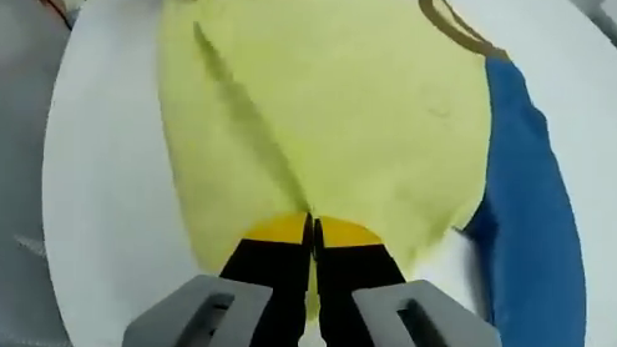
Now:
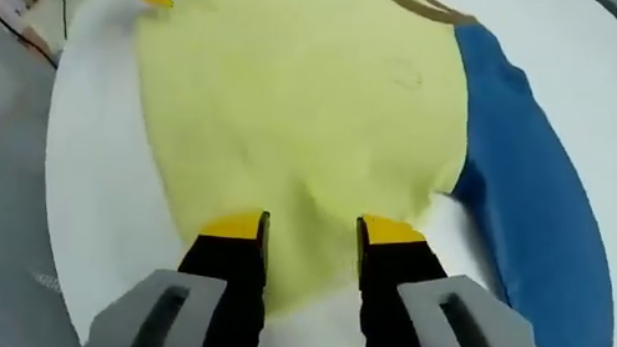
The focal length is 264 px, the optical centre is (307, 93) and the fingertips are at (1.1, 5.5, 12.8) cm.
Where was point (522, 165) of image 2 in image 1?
[531, 210]
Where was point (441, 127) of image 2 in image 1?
[463, 163]
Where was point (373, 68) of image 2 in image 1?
[404, 90]
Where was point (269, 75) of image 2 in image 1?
[300, 79]
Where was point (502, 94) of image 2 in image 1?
[523, 136]
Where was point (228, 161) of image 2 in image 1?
[247, 162]
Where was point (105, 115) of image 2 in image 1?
[119, 89]
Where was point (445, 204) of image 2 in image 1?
[457, 240]
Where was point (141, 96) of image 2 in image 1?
[160, 77]
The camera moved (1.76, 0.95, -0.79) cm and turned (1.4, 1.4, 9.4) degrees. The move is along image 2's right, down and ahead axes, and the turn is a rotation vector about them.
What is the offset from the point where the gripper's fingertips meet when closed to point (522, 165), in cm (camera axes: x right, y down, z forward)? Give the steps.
Same point in image 1: (531, 210)
Lens distortion: too large to triangulate
Estimated depth ~ 13.7 cm
Right of the camera ~ 15.4 cm
Down from the camera ~ 5.1 cm
From the fingertips = (right, down, depth) - fingertips = (15.4, 5.1, 13.7) - (1.1, 5.5, 12.8) = (14.3, -0.4, 0.9) cm
Between the fingers? no
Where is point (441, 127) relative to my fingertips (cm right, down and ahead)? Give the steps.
Same point in image 1: (463, 163)
Lens distortion: too large to triangulate
Estimated depth ~ 16.2 cm
Right of the camera ~ 9.1 cm
Down from the camera ~ 2.3 cm
From the fingertips = (right, down, depth) - fingertips = (9.1, 2.3, 16.2) - (1.1, 5.5, 12.8) = (8.0, -3.2, 3.4) cm
Between the fingers? no
